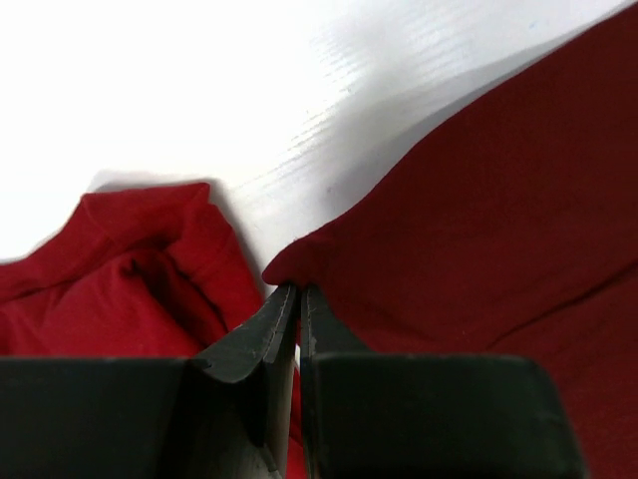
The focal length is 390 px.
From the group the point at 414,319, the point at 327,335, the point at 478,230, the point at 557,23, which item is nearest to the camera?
the point at 327,335

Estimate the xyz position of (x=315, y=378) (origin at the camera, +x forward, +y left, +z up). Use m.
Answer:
(0.032, 0.000, -0.011)

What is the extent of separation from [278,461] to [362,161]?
0.482 feet

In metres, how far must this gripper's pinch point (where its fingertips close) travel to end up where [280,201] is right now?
0.07

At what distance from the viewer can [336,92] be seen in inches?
7.17

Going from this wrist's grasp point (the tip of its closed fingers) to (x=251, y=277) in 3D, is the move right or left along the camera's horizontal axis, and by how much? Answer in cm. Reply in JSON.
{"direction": "left", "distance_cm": 3.0}

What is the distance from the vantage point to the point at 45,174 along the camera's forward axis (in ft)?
0.72

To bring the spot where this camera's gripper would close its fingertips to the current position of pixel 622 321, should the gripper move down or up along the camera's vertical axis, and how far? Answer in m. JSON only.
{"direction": "down", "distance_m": 0.024}

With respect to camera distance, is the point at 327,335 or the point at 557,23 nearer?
the point at 327,335

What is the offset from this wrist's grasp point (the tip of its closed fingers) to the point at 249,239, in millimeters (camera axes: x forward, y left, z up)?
(70, 31, 20)

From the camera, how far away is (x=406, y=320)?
22.2cm

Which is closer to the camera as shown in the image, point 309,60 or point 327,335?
point 327,335

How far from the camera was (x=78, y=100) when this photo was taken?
200 millimetres

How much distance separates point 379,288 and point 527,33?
136mm

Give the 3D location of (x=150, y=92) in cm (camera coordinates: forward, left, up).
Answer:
(19.3, 8.3, 7.7)

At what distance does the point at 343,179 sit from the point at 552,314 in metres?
0.14

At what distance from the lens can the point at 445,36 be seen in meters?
0.17

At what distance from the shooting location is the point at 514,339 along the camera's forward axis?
0.719 feet

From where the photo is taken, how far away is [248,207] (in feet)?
0.69

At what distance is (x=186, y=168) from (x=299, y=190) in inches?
2.42

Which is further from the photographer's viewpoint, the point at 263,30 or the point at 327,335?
the point at 263,30

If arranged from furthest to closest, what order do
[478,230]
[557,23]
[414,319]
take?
[414,319], [478,230], [557,23]

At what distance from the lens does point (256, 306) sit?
0.721 ft

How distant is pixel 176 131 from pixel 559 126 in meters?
0.18

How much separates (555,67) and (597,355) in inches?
6.17

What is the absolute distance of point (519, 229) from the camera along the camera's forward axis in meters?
0.19

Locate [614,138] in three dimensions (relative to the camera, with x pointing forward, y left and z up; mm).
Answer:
(173, -135, 48)
